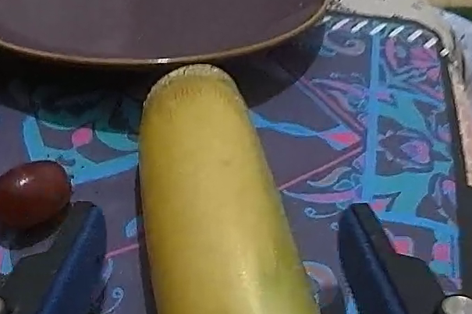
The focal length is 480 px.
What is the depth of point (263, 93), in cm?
19.6
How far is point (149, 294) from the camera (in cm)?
12.3
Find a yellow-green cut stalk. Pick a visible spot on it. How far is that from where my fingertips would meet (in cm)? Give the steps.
Where the fingertips would meet: pixel (221, 230), depth ≈ 12.9 cm
Yellow-green cut stalk: pixel (239, 313), depth ≈ 8.8 cm
Forward = object depth - fingertip depth = 8.8 - 12.9 = -4.1 cm
Right of the fingertips ≈ 0.3 cm
Down from the fingertips ≈ 0.6 cm
Straight-line distance = sqrt(forward^2 + right^2 + down^2) = sqrt((-4.1)^2 + 0.3^2 + 0.6^2) = 4.2 cm
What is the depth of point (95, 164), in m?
0.16
